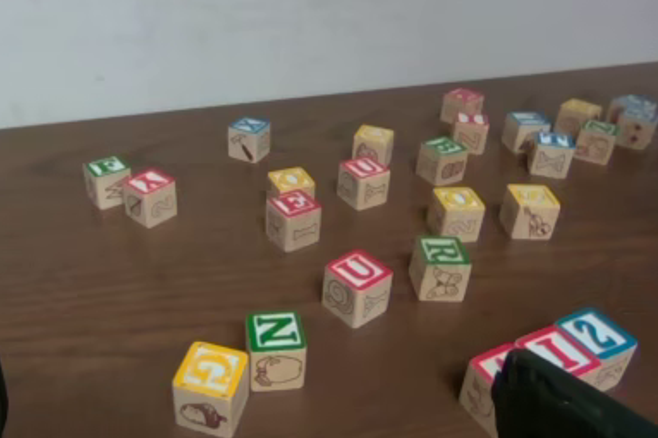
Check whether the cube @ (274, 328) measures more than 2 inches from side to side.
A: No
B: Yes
A
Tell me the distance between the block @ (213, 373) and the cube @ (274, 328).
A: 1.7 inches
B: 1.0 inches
A
